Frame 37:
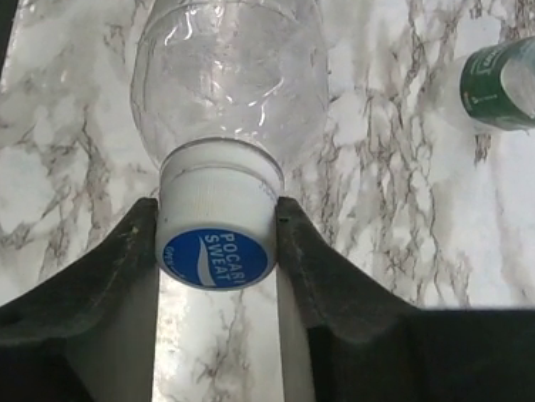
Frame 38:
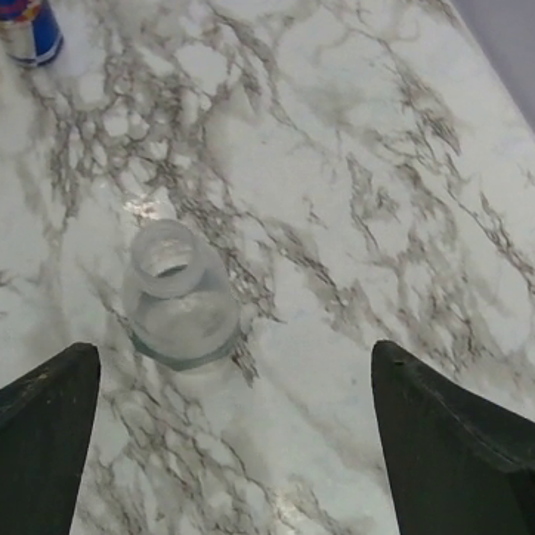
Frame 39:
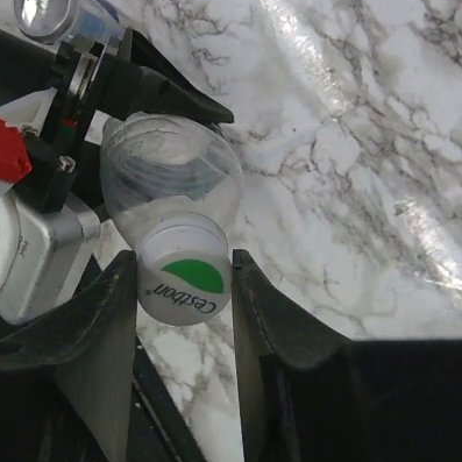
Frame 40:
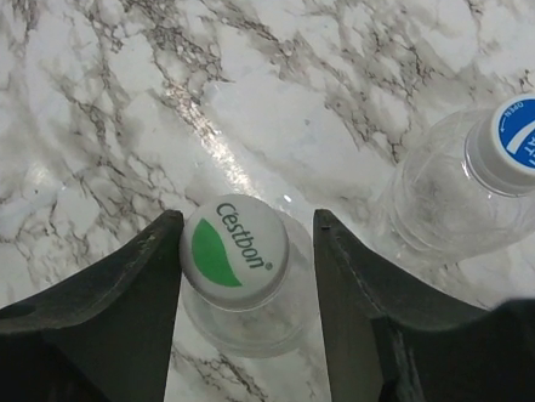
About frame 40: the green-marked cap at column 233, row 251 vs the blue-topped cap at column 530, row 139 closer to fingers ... The green-marked cap.
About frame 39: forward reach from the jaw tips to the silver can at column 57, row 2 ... 217 millimetres.
